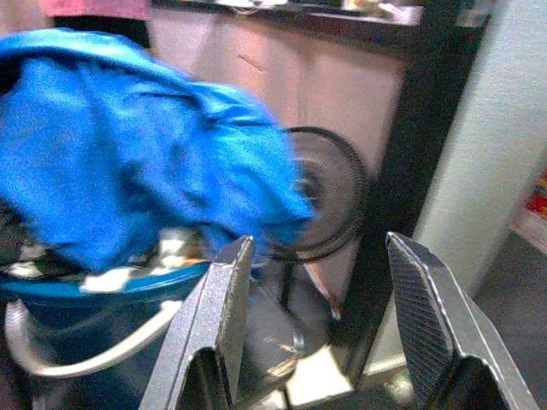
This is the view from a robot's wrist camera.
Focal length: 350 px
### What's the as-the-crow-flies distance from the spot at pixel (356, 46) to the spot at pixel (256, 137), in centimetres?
Looks like 64.4 centimetres.

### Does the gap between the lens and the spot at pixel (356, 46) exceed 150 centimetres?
nope

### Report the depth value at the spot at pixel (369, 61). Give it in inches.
Its depth is about 31.6 inches.

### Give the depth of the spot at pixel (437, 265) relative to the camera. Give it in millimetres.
The camera is 89 millimetres from the spot at pixel (437, 265).

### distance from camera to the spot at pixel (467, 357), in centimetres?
Approximately 6.6 centimetres.

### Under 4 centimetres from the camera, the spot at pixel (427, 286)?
nope

